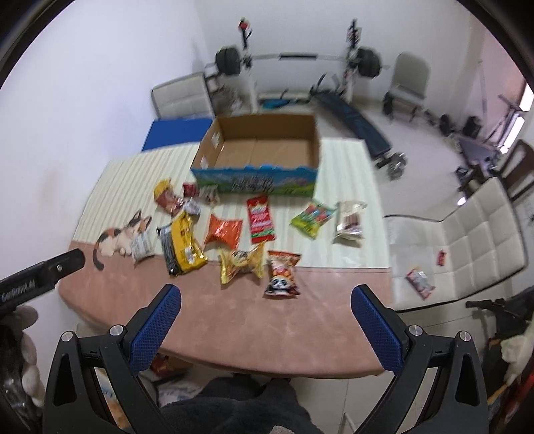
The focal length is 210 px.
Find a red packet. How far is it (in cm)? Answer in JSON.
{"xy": [260, 220], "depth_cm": 56.3}
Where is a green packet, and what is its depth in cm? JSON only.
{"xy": [312, 217], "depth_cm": 55.9}
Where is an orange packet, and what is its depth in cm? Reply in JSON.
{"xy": [224, 230], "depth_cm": 54.2}
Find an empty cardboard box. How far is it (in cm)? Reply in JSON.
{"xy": [260, 154], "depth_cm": 68.9}
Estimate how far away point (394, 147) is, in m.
1.576
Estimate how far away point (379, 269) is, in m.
0.476
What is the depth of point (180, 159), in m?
0.747
